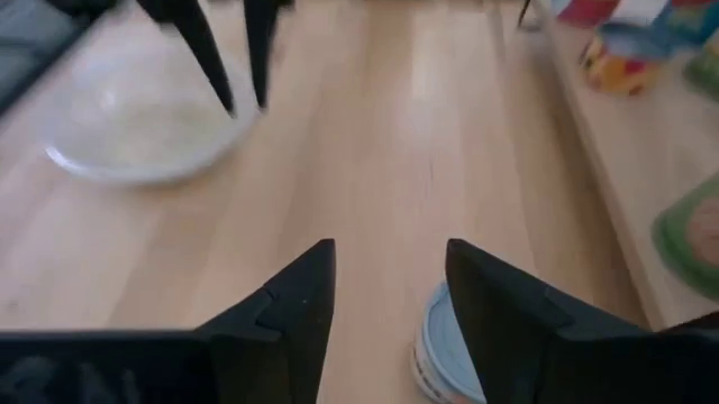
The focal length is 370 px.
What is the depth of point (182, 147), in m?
0.31
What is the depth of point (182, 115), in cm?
32.5
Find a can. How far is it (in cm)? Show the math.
Location: (625, 55)
Opposite edges: (590, 41), (656, 78)
Apparent span = √((656 - 590)² + (78 - 41)²) = 76 px
Real span ≈ 6.1 cm
Distance = focal length × real span / apparent span = 370 × 6.1 / 76 = 29.7 cm
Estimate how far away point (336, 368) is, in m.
0.22
